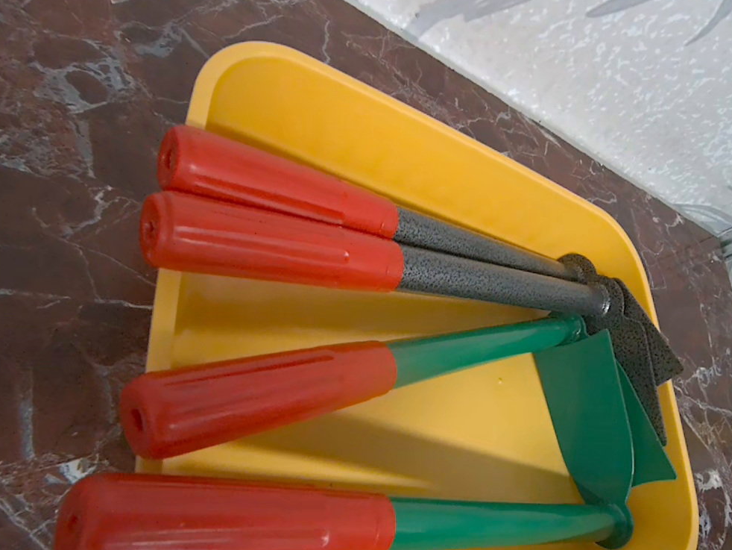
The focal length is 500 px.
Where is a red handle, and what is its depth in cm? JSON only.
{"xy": [185, 409], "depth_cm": 15.4}
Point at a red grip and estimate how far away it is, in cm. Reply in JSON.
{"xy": [141, 527], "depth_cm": 13.5}
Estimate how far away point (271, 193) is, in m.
0.204
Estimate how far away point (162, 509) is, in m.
0.140
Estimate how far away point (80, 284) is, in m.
0.236
